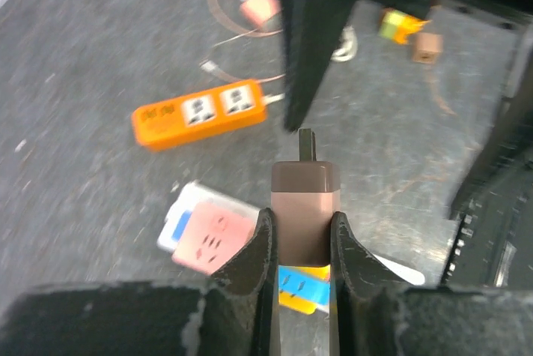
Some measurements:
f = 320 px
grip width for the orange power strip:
56 millimetres
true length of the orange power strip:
158 millimetres
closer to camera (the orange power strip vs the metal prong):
The metal prong
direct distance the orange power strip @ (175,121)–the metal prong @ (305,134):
298 millimetres
